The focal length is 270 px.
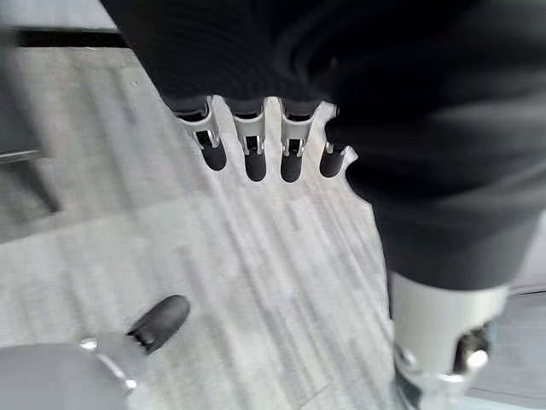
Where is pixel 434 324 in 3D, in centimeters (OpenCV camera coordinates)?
(4.0, 2.7, 6.9)

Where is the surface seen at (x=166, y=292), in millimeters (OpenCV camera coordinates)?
(-226, 145, 540)

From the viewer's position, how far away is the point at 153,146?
63.5 cm

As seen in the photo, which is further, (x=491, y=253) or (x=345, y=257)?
(x=345, y=257)

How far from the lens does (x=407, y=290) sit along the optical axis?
0.235ft

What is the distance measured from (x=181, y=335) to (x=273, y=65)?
0.57 metres

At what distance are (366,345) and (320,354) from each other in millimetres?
144

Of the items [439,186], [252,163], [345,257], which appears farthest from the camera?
[345,257]

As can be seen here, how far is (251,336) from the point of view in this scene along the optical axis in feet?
1.91

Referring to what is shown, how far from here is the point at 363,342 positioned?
69.9cm

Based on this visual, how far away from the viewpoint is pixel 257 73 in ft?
0.21

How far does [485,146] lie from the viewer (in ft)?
0.14

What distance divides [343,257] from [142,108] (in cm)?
65.5

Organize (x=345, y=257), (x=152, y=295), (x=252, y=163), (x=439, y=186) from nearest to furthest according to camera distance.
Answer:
(x=439, y=186), (x=252, y=163), (x=152, y=295), (x=345, y=257)

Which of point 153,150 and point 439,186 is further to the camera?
point 153,150

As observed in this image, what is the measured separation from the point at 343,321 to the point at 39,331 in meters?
0.62

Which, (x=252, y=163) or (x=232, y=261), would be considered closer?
(x=252, y=163)

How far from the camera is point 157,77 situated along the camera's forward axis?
74mm

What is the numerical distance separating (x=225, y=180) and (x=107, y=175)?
0.25 meters

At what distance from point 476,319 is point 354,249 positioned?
0.76 meters

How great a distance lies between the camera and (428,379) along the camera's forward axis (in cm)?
7.8

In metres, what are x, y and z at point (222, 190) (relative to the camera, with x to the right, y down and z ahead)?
(-0.143, -0.075, 0.673)

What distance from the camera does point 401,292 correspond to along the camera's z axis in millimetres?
74
